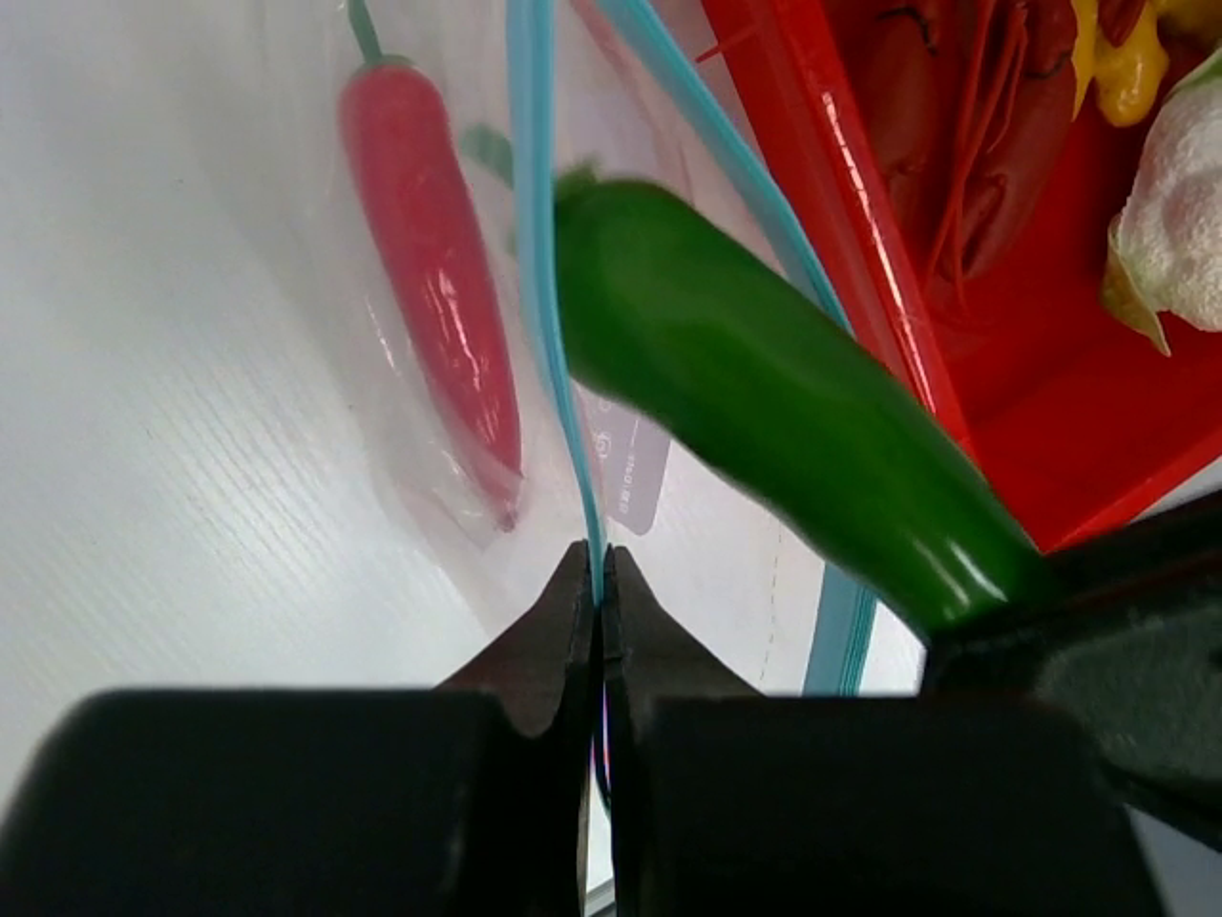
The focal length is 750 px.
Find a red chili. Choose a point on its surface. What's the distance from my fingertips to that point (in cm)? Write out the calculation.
Where the fingertips would meet: at (604, 562), depth ≈ 14.9 cm
Red chili: at (436, 251), depth ≈ 24.4 cm
Ahead = object depth - fingertip depth = 24.4 - 14.9 = 9.5 cm
Right of the fingertips ≈ -5.7 cm
Down from the fingertips ≈ -9.0 cm
Straight-line distance = √(ahead² + right² + down²) = √(9.5² + (-5.7)² + (-9.0)²) = 14.3 cm
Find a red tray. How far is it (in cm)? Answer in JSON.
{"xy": [860, 213], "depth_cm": 21.8}
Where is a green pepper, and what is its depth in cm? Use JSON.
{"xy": [764, 383], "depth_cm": 10.7}
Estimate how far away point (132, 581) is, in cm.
26.6
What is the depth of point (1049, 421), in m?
0.33
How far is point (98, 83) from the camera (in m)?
0.22
